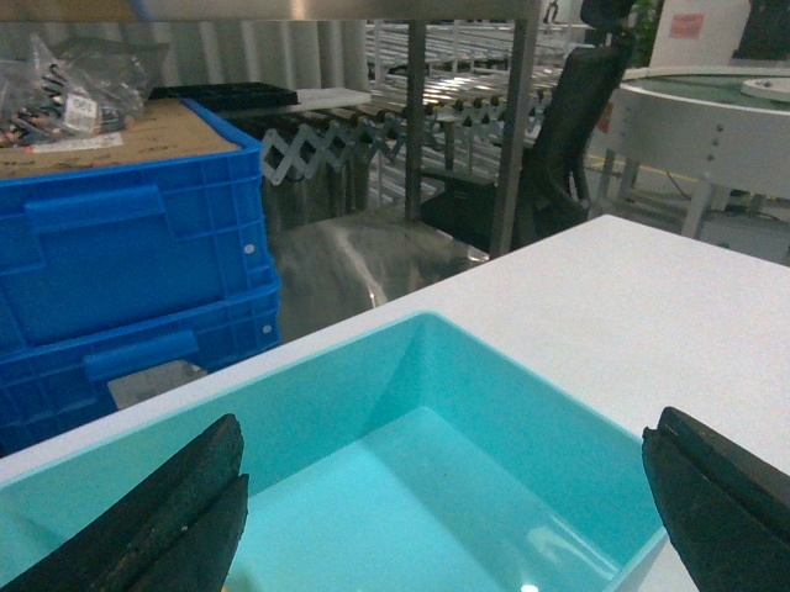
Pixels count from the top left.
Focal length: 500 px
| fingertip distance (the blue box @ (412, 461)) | 13 inches |
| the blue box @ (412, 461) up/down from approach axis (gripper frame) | down: 10 inches |
